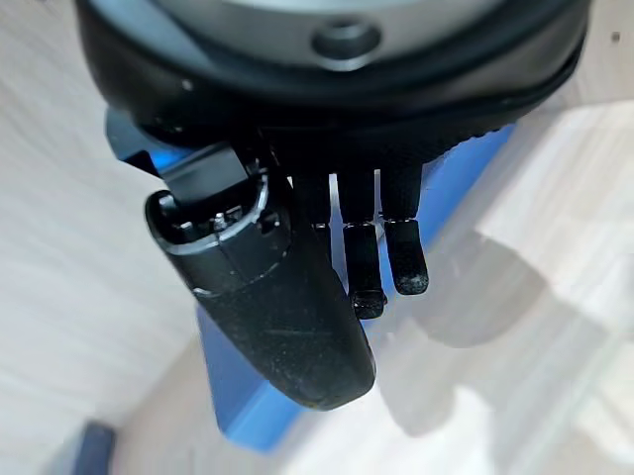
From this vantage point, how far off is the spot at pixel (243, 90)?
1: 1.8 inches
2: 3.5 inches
1: 1.8 inches

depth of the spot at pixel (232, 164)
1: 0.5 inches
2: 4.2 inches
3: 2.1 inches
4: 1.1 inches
3: 2.1 inches

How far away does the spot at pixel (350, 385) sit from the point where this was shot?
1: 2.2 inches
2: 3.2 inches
2: 3.2 inches

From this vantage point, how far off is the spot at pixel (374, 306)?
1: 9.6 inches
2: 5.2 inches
2: 5.2 inches

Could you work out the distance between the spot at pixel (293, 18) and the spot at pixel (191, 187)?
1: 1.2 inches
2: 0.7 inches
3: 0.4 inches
1: 1.2 inches

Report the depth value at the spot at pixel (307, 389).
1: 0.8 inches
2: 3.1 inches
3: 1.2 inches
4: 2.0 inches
2: 3.1 inches

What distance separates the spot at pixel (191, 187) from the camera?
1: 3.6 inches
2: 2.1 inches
2: 2.1 inches

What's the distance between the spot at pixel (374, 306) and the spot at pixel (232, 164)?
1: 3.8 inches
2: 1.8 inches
1: 3.8 inches

